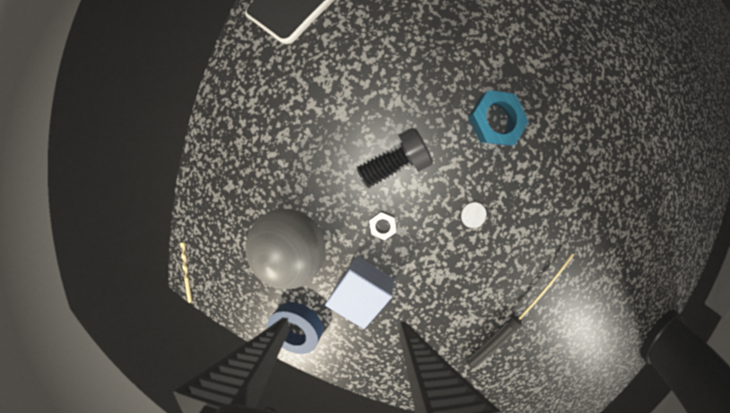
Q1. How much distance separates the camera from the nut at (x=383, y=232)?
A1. ~21.6 centimeters

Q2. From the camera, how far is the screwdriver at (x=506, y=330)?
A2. ~21.0 centimeters

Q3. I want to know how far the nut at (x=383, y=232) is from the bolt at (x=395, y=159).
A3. ~6.2 centimeters

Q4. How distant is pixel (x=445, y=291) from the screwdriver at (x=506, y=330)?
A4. ~7.6 centimeters

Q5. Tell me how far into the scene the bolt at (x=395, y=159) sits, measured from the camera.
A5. ~18.5 centimeters

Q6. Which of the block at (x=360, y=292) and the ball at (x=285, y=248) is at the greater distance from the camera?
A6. the block

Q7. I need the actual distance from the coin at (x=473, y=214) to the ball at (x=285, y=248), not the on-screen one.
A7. ~14.7 centimeters

